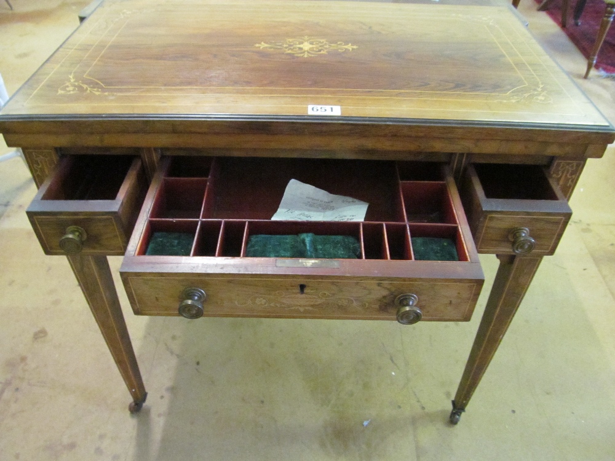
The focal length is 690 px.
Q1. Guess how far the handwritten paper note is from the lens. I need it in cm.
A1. 104.8

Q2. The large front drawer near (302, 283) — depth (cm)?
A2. 87.0

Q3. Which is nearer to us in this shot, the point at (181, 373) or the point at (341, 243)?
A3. point at (341, 243)

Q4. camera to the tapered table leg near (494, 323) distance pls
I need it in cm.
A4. 104.4

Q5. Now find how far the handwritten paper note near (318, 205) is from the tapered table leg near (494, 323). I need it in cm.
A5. 31.9

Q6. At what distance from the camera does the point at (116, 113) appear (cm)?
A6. 92.4

